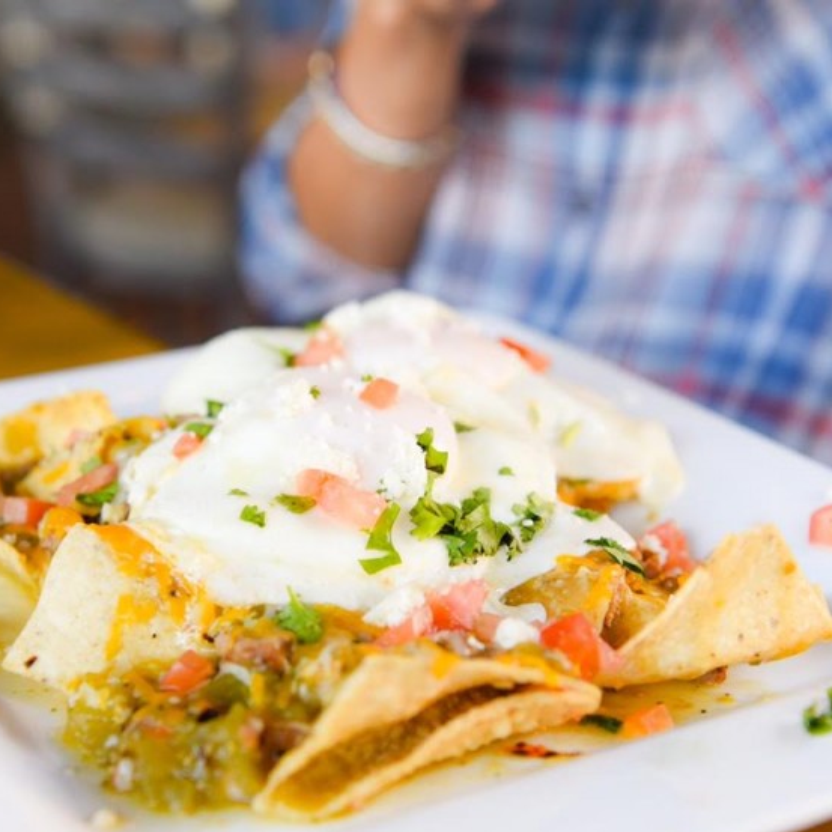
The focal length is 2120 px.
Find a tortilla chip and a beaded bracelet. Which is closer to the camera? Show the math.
Tortilla chip: at (412, 724), depth ≈ 42.0 cm
Beaded bracelet: at (364, 131), depth ≈ 76.9 cm
Compare the depths: 42.0 < 76.9
Closer to the camera: tortilla chip
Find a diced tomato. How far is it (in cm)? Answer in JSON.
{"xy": [340, 498], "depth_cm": 46.2}
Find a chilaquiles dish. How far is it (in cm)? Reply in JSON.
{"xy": [343, 564], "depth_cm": 45.7}
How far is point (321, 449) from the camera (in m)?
0.47
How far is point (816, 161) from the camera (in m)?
0.71
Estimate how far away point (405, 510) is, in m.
0.47
